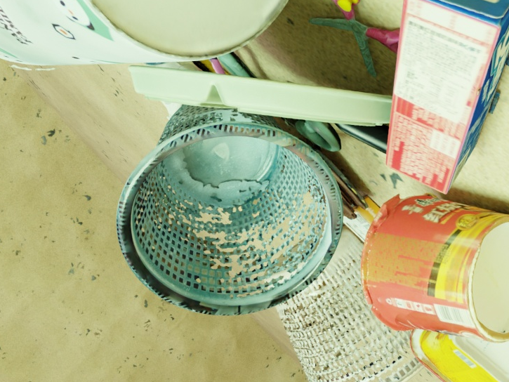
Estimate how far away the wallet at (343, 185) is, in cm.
79.6
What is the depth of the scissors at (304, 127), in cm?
70.0
